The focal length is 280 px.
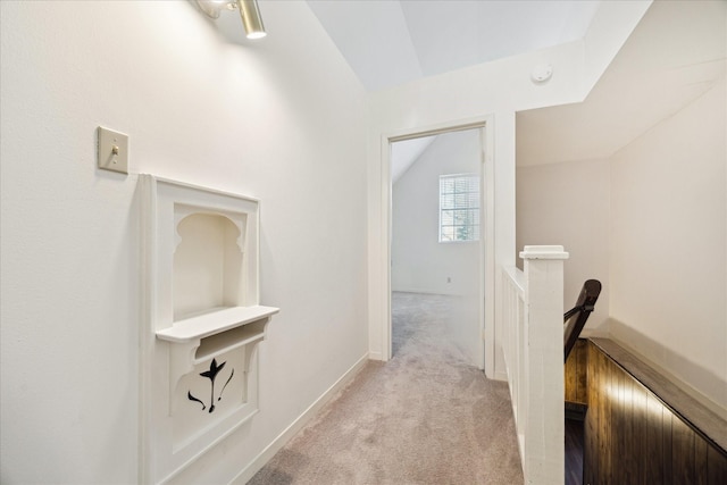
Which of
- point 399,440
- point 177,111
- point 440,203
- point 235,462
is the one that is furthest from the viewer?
point 440,203

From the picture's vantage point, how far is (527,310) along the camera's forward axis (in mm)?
977

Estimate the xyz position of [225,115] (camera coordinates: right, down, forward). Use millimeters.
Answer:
(-562, -518, 1122)

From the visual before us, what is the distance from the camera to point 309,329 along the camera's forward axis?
165 cm

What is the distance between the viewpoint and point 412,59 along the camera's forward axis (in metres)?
3.03

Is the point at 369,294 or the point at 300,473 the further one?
the point at 369,294

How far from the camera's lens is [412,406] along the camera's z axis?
1.79 meters

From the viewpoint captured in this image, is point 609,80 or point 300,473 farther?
point 609,80

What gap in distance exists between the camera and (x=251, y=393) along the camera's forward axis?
1.19m

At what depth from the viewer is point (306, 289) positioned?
162cm

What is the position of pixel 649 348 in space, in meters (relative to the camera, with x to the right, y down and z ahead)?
(2.39, 0.88, 2.30)

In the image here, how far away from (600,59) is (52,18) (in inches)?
94.7

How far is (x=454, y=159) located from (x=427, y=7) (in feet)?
12.2

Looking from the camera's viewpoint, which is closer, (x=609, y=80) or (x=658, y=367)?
(x=609, y=80)

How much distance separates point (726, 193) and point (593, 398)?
1837 mm

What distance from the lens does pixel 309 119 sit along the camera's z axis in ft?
5.46

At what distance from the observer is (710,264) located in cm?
173

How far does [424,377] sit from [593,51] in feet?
8.17

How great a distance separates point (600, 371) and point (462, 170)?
4276mm

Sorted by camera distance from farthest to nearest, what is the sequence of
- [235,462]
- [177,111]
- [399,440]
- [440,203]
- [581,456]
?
[440,203] → [581,456] → [399,440] → [235,462] → [177,111]

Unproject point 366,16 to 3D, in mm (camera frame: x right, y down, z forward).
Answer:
(22, -1764, 2148)

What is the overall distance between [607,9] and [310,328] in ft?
7.89

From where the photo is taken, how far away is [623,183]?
2807mm
